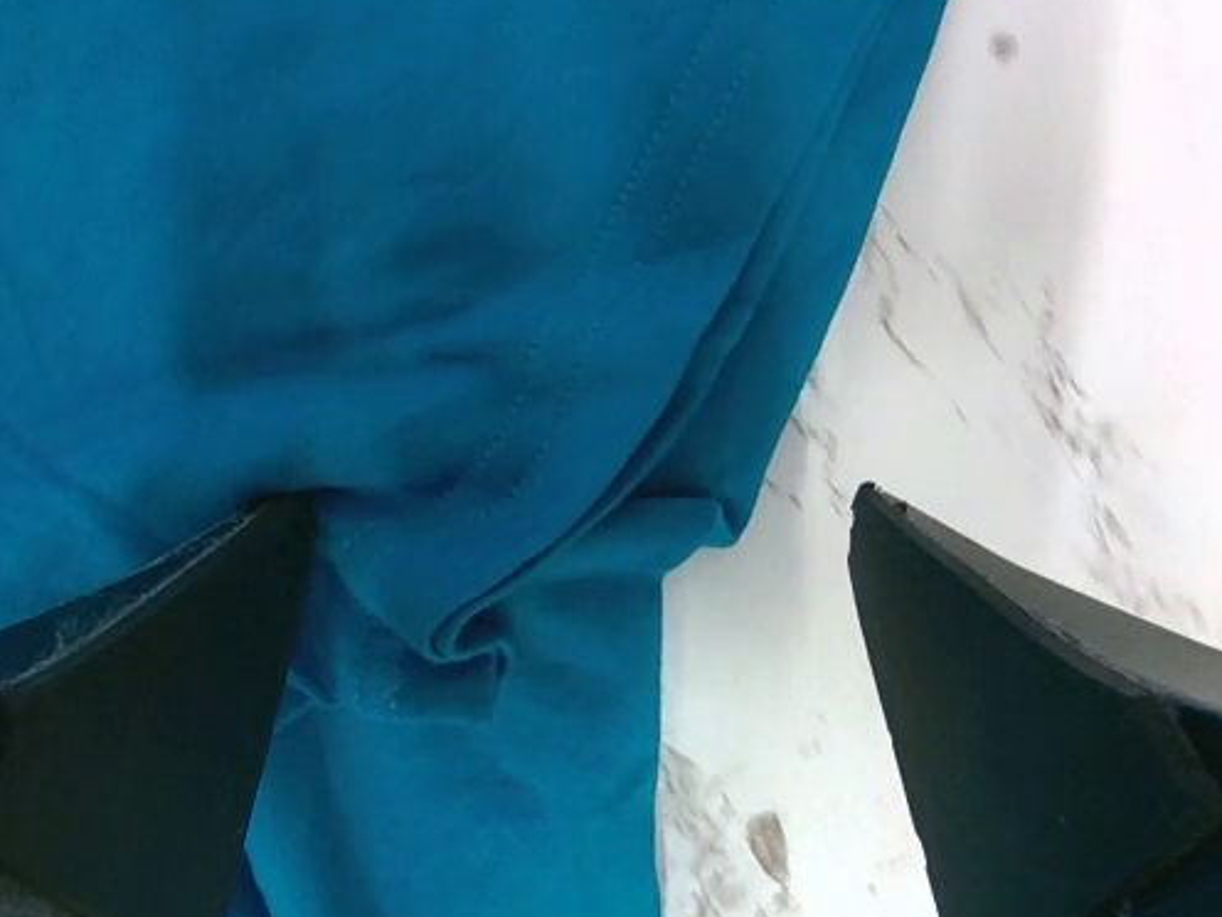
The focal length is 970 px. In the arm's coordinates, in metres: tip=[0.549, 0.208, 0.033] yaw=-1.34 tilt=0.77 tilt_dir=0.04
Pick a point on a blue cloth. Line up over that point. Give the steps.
Blue cloth: at (397, 151)
Spot straight below the gripper: (567, 506)
Gap right in the picture ≈ -0.026 m
Gap up in the picture ≈ 0.055 m
Picture right, in the arm's axes = (cos(yaw), sin(yaw)) = (cos(-1.34), sin(-1.34)) = (0.229, -0.973)
Picture up, in the arm's axes = (-sin(yaw), cos(yaw)) = (0.973, 0.229)
Move = gap right × picture right + gap up × picture up = -0.026 × (0.229, -0.973) + 0.055 × (0.973, 0.229) = (0.048, 0.038) m
Goal = tip + move = (0.549, 0.208) + (0.048, 0.038) = (0.597, 0.246) m
Length of the move = √(0.048² + 0.038²) = 0.061 m
Already lined up (within 0.02 m)? 0.061 ≥ 0.02, so no
